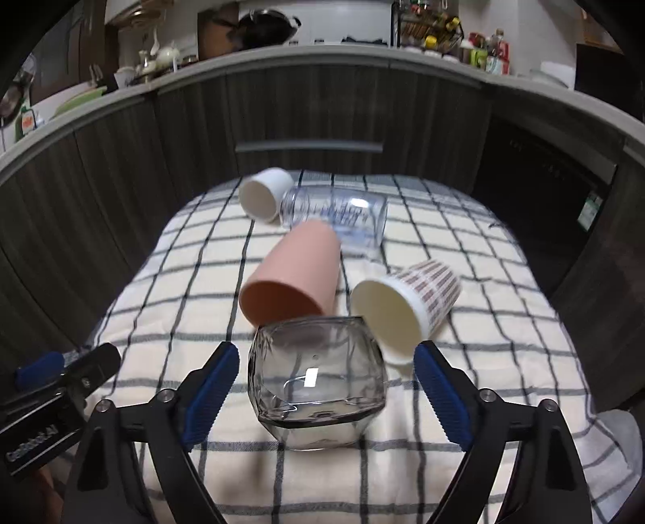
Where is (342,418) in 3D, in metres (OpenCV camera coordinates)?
(0.007, 0.058, 0.091)

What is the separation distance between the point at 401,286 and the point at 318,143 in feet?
2.852

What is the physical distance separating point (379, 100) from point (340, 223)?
725 millimetres

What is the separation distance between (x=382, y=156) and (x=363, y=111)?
196 mm

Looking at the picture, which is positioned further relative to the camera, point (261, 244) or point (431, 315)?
point (261, 244)

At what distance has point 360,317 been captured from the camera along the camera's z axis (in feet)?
0.414

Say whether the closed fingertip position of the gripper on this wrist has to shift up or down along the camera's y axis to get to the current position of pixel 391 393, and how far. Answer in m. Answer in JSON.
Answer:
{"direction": "down", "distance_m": 0.056}

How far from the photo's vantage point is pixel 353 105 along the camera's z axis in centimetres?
73.8

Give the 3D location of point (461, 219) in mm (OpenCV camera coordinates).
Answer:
(227, -96, 367)

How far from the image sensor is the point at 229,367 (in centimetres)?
10.0

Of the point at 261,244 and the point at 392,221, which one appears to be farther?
the point at 392,221

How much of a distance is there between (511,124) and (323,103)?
2.173 ft

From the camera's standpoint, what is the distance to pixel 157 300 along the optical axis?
0.793 ft

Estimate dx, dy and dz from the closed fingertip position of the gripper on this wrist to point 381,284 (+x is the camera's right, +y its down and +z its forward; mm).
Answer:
(38, -31, 44)

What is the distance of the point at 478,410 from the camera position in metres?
0.064

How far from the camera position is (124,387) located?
0.535ft

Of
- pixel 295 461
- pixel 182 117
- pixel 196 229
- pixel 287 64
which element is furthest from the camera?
pixel 182 117

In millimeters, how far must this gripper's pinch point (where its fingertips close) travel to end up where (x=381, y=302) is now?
70

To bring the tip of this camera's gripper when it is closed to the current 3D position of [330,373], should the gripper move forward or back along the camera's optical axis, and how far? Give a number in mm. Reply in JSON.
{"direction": "back", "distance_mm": 25}

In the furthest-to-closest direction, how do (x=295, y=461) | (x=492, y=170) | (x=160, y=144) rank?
(x=160, y=144) → (x=492, y=170) → (x=295, y=461)

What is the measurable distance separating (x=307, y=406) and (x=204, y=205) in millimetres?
414

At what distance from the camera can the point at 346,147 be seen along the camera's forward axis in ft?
2.825

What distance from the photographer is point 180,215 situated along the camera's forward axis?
38.0 centimetres

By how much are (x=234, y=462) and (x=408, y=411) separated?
0.454ft

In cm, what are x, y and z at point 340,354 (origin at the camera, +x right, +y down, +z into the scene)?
(0.6, 3.5, 11.0)

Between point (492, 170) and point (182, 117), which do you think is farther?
point (182, 117)

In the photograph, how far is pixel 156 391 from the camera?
0.549 feet
